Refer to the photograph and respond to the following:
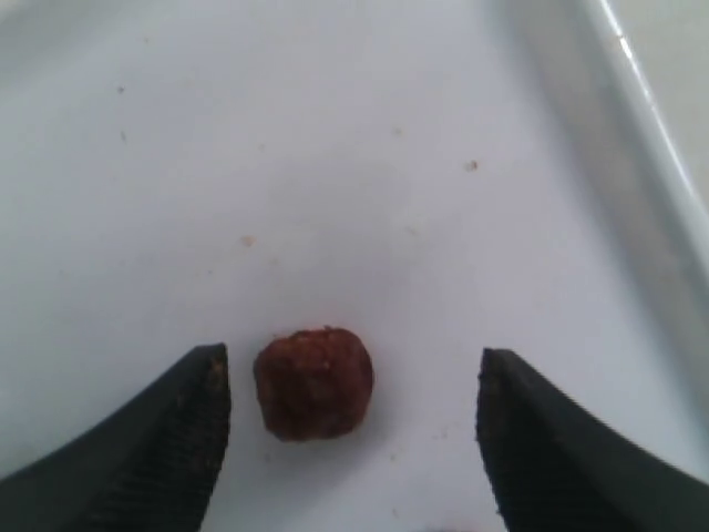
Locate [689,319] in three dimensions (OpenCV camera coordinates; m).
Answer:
(0.086, 0.020, 0.140)

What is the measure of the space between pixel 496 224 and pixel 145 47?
98 millimetres

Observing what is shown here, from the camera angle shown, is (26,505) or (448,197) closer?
(26,505)

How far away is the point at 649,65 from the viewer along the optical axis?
0.446ft

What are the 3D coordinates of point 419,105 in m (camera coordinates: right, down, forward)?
(0.017, -0.034, 0.136)

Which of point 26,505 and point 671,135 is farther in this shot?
point 671,135

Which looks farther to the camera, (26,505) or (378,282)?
(378,282)

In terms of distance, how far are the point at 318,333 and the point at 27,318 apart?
0.254ft

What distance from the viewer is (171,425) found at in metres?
0.09

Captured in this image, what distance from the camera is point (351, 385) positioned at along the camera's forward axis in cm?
12.1

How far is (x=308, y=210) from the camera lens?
0.14 m

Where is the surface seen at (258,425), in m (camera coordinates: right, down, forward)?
(-0.025, 0.049, 0.145)

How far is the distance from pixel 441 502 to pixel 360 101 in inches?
4.22

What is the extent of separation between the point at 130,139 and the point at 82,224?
2.5 cm

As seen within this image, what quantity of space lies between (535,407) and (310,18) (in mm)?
101

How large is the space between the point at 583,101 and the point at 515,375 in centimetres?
7.2

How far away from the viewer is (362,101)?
13.6cm

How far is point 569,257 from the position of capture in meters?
0.14

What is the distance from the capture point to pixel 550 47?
0.13 m

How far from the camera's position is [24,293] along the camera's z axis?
0.14 meters

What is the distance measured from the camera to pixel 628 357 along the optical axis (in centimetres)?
14.2
